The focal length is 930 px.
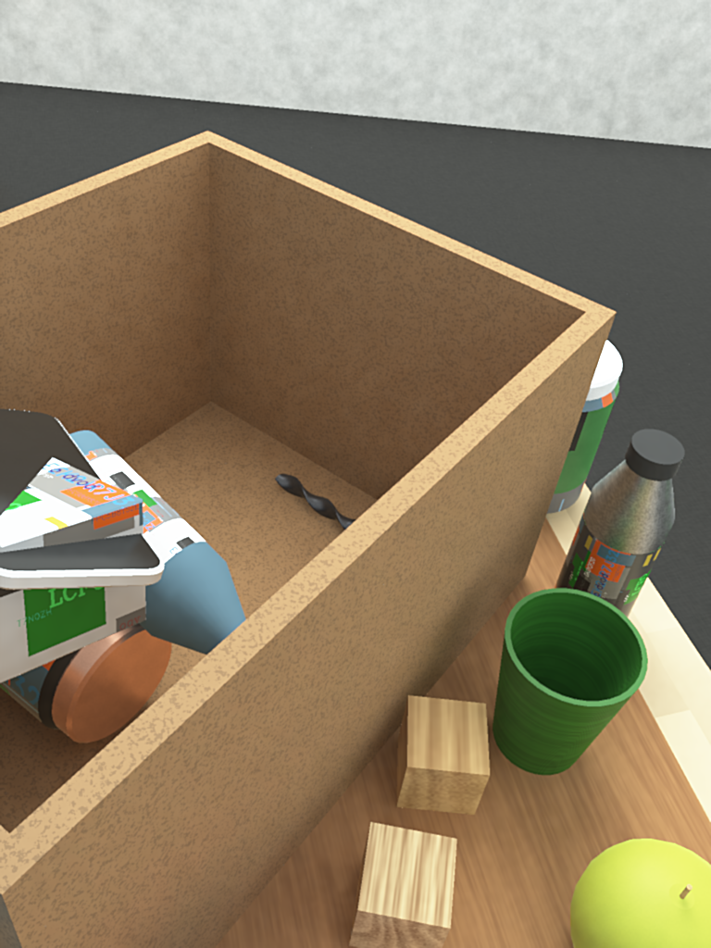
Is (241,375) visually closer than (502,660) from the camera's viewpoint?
No

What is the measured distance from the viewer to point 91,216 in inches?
21.77

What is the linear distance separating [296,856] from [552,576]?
270mm

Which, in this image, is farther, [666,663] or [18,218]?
[666,663]

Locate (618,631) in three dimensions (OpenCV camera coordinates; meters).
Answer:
(0.147, 0.088, 0.520)

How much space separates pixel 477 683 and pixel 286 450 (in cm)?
24.0

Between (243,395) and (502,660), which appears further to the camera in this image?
(243,395)

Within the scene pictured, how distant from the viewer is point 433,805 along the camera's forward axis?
1.690 feet

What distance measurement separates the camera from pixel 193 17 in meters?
2.98

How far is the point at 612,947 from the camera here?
419 millimetres

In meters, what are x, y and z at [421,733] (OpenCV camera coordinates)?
(0.036, 0.141, 0.503)

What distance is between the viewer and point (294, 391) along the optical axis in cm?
68.3

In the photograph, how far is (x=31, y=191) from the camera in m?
2.59

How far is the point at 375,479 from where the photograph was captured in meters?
0.68

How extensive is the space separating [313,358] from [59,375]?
6.72 inches

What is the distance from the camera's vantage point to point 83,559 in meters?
0.38

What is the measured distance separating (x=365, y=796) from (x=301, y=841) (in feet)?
0.15
